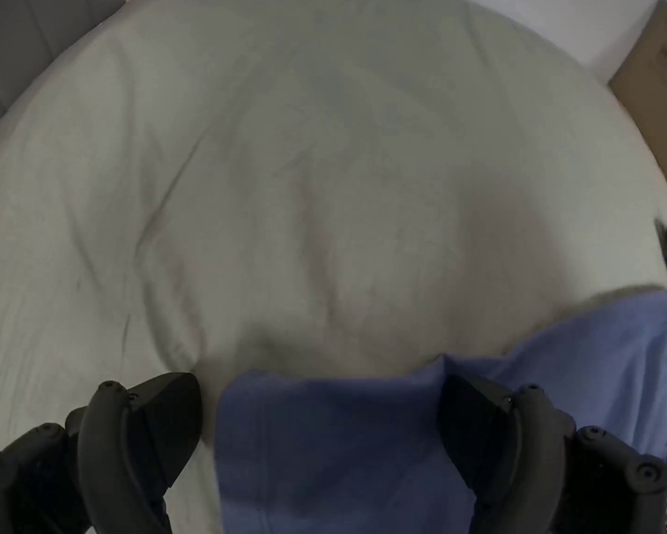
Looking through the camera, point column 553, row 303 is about 110 millimeters away.
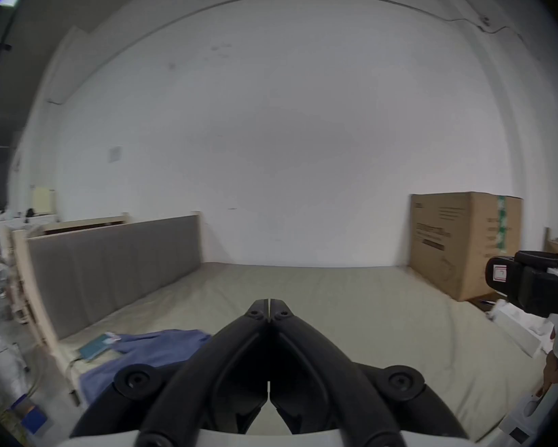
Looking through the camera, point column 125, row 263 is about 656 millimeters away.
